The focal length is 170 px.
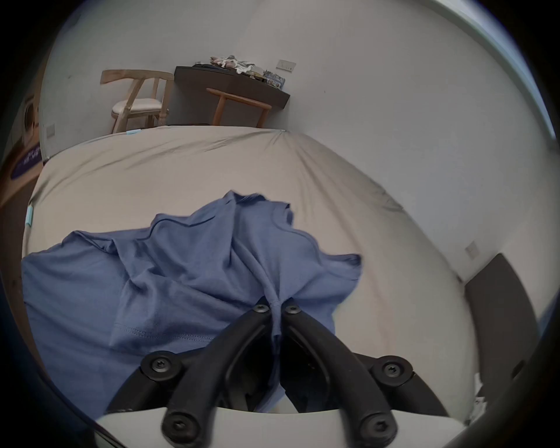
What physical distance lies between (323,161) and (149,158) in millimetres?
726

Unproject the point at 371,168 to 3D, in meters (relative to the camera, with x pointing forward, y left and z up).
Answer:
(1.041, -0.658, 0.408)

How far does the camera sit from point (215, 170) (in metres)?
0.322

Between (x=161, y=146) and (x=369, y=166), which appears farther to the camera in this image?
(x=369, y=166)

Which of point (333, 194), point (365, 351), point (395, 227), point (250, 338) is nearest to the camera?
point (250, 338)

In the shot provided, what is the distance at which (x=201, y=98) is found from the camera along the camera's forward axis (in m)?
1.302

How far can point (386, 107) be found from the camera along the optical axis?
0.796 m

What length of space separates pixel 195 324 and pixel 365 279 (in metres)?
0.298

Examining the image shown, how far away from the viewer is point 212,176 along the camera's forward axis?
11.85 inches

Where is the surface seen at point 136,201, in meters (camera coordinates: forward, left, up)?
(0.185, 0.215, 0.035)

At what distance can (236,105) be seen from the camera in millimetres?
977

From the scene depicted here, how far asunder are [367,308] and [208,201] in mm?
324

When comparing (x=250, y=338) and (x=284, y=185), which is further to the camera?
(x=284, y=185)

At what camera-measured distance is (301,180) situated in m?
0.462

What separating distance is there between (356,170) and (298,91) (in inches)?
31.39

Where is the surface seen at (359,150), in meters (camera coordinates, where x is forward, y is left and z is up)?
(1.034, -0.573, 0.540)

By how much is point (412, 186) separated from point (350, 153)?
52.2 cm

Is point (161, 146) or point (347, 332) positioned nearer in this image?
point (347, 332)

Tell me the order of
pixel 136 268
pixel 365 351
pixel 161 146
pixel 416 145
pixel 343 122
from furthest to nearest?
1. pixel 343 122
2. pixel 416 145
3. pixel 161 146
4. pixel 365 351
5. pixel 136 268

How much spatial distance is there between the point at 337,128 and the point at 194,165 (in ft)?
3.696

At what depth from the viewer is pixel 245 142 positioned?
0.510m

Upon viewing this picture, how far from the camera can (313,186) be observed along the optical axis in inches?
18.41

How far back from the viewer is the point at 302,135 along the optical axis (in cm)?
106.1
